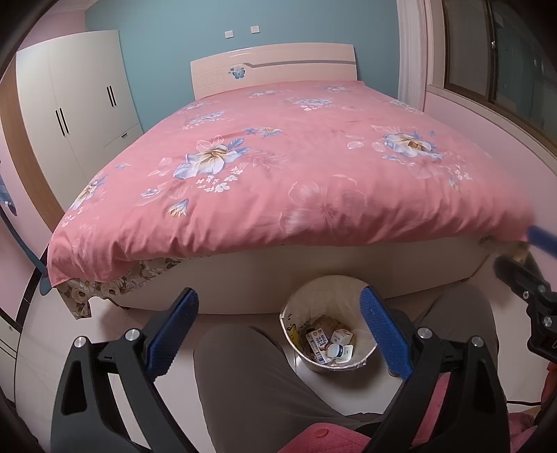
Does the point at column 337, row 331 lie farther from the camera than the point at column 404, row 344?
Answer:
yes
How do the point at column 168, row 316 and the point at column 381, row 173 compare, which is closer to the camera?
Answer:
the point at column 168, row 316
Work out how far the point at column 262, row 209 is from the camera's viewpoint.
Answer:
about 14.1in
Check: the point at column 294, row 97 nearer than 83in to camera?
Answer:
yes
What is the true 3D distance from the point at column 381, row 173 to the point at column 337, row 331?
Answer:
about 20.4in
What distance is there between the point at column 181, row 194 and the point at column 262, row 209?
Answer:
about 7.9in
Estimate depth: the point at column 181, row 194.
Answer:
about 16.6in
